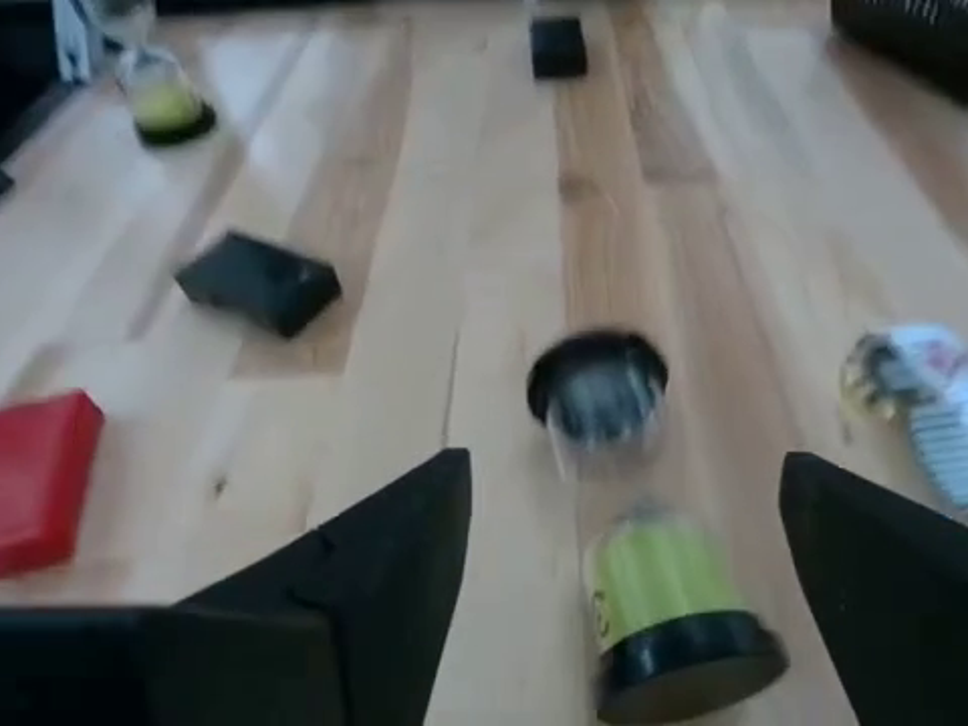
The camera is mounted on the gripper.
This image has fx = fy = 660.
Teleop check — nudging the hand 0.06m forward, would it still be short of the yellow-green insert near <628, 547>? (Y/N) N
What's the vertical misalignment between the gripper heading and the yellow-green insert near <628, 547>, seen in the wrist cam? down 0.042m
